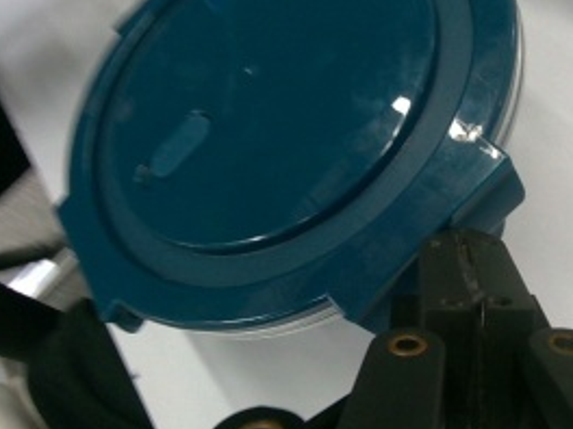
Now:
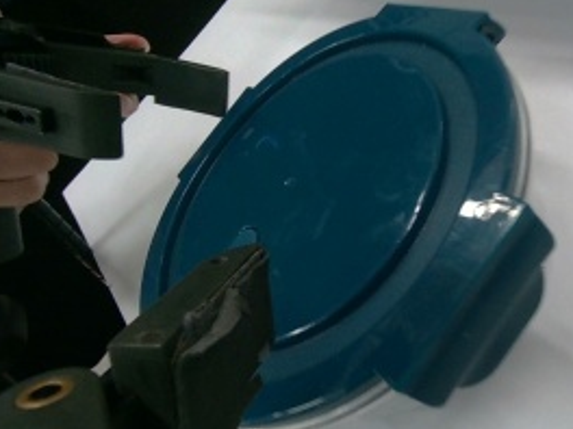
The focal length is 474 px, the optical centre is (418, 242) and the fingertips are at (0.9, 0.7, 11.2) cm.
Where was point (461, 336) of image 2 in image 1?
[419, 276]
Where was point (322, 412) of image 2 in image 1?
[268, 325]
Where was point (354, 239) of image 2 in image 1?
[322, 154]
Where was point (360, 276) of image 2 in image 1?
[323, 195]
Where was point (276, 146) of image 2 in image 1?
[238, 24]
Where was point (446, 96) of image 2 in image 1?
[445, 15]
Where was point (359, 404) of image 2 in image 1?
[307, 322]
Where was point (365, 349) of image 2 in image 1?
[321, 272]
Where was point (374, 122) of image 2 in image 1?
[360, 25]
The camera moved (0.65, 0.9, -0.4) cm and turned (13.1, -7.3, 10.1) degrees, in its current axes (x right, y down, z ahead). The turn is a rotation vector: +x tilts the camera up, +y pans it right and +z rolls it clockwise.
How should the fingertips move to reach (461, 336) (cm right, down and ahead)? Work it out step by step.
In image 1: (419, 276)
Lens distortion: small
Without the rotation = (419, 276) rotated by (-13.1, 7.3, -10.1) degrees = (497, 383)
Disparity in y = 383 - 336 = 47 px
Pixels from centre = 383 - 242 = 141 px
Depth = (focal length × move down - pixels from centre × move ahead) / disparity = (474 × 0.9 - 141 × (-0.4)) / 47 = (426.6 - (-56.4)) / 47 = 483 / 47 = 10.3 cm
Right of the camera = (x - centre x) × depth / focal length = (461 - 418) × 10.3 / 474 = 0.9 cm
Down from the camera = (y - centre y) × depth / focal length = (336 - 242) × 10.3 / 474 = 2.0 cm
Offset = (right, down, depth) - fingertips = (0.9, 2.0, 10.3) - (0.9, 0.7, 11.2) = (0.0, 1.3, -0.9) cm
Would closing now pinch that exact spot? maybe
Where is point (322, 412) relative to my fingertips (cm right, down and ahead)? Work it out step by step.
In image 1: (268, 325)
Lens distortion: small
Without the rotation = (268, 325) rotated by (-13.1, 7.3, -10.1) degrees = (351, 460)
Disparity in y = 460 - 412 = 48 px
Pixels from centre = 460 - 242 = 218 px
Depth = (focal length × move down - pixels from centre × move ahead) / disparity = (474 × 0.9 - 218 × (-0.4)) / 48 = (426.6 - (-87.2)) / 48 = 513.8 / 48 = 10.7 cm
Right of the camera = (x - centre x) × depth / focal length = (322 - 418) × 10.7 / 474 = -2.2 cm
Down from the camera = (y - centre y) × depth / focal length = (412 - 242) × 10.7 / 474 = 3.8 cm
Offset = (right, down, depth) - fingertips = (-2.2, 3.8, 10.7) - (0.9, 0.7, 11.2) = (-3.1, 3.1, -0.5) cm
Would closing now pinch that exact spot? no
